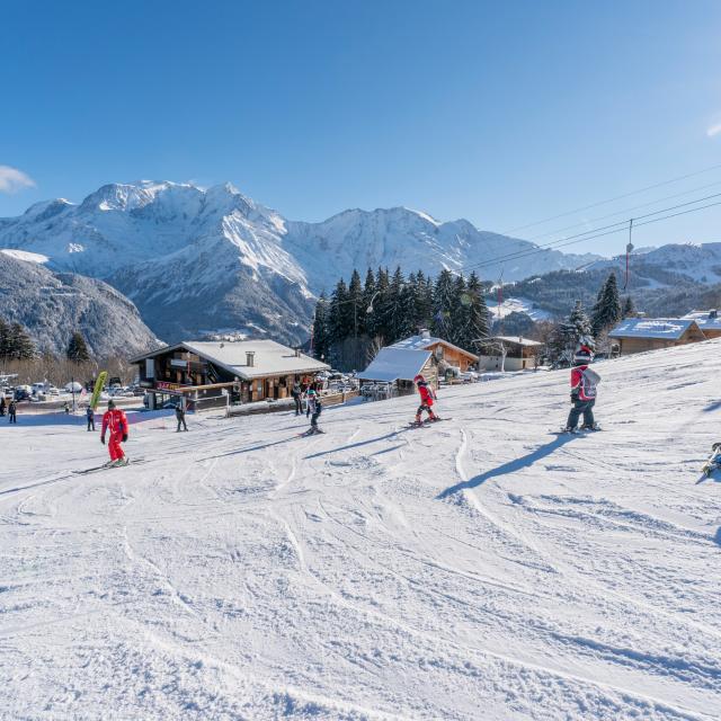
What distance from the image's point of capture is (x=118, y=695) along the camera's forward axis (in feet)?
10.1

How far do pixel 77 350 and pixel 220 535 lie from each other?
73395 millimetres

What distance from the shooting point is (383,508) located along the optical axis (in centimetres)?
612

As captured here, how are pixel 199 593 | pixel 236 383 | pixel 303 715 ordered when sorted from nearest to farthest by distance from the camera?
pixel 303 715 < pixel 199 593 < pixel 236 383

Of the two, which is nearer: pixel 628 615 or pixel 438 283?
pixel 628 615

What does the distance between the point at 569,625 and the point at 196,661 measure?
2953 millimetres

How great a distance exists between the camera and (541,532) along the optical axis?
503cm

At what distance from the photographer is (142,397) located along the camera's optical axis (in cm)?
4159

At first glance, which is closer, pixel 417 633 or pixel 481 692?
pixel 481 692

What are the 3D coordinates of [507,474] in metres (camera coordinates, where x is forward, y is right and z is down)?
(7.05, 2.41, 1.88)

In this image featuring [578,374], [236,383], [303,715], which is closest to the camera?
[303,715]

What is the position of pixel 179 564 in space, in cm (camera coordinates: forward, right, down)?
(488, -205, 232)

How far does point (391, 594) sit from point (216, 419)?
21555mm

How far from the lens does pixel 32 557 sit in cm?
542

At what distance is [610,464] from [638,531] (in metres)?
2.52

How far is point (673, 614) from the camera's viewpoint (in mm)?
3463

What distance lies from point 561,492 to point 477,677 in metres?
3.71

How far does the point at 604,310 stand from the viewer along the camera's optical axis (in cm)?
5609

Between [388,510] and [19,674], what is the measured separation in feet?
13.4

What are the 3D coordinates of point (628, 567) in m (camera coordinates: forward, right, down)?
(4.18, 2.60, 2.01)

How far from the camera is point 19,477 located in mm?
11070

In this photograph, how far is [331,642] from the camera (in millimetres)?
3424

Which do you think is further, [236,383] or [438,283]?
[438,283]
